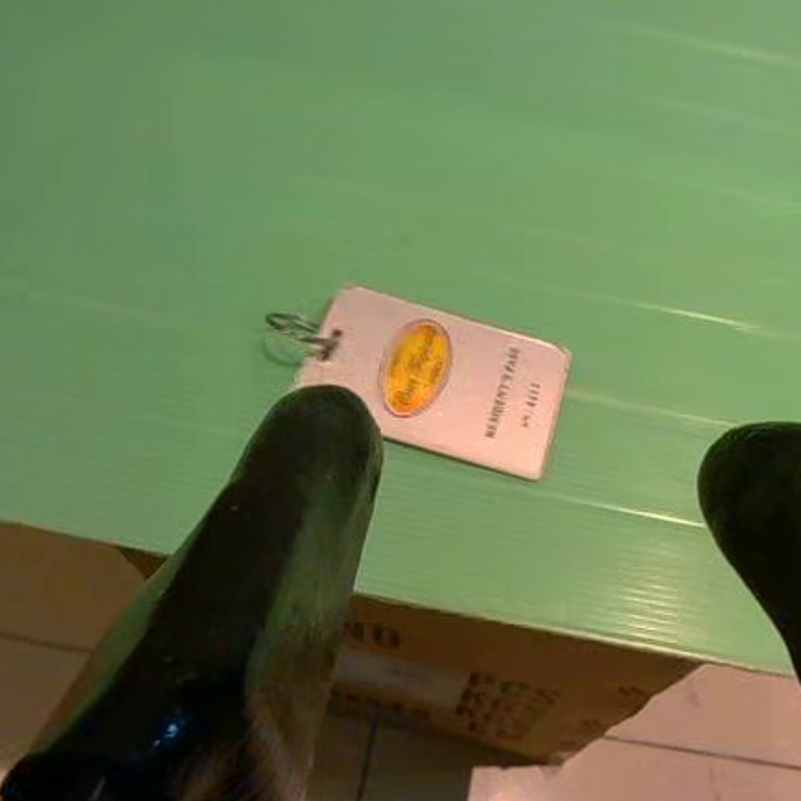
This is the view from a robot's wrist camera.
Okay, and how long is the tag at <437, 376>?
Around 7.0 centimetres, longest side.
